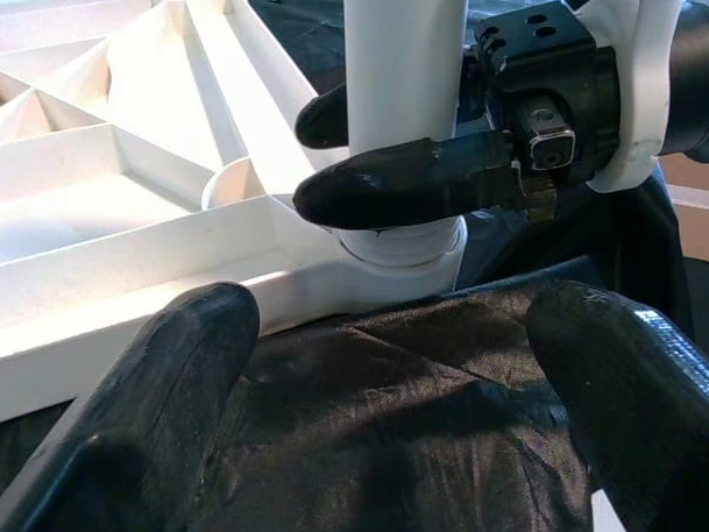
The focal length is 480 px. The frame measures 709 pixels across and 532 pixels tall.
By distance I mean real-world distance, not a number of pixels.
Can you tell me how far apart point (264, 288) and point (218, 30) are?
0.310 meters

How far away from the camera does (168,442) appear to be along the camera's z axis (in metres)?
0.064

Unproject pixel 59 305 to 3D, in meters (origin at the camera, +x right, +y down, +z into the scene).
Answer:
(-0.101, 0.014, 0.162)

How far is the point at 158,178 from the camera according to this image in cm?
22.3

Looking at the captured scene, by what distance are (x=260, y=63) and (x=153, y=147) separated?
12.6cm

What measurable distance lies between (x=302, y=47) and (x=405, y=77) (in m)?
0.283

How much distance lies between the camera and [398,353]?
0.163m

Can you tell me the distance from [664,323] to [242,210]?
5.64 inches

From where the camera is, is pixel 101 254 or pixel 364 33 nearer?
pixel 364 33

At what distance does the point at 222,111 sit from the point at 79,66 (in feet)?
0.351

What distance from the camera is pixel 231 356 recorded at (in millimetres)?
87

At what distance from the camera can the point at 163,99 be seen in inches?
11.54

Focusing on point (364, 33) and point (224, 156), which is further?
point (224, 156)

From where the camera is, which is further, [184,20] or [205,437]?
[184,20]

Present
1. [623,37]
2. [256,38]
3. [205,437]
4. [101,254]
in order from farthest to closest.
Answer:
1. [256,38]
2. [101,254]
3. [623,37]
4. [205,437]

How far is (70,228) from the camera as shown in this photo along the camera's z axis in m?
0.211

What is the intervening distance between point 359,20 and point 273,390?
0.113 m

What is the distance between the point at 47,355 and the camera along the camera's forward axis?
136mm

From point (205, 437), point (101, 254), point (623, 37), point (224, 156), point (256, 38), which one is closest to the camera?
point (205, 437)

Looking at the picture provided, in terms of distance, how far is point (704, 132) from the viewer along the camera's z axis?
135 millimetres

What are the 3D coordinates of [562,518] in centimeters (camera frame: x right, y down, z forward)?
(5.6, 6.8, 12.9)

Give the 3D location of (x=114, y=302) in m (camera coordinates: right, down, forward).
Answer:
(-0.085, 0.013, 0.167)

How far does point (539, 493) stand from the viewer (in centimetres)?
13.4
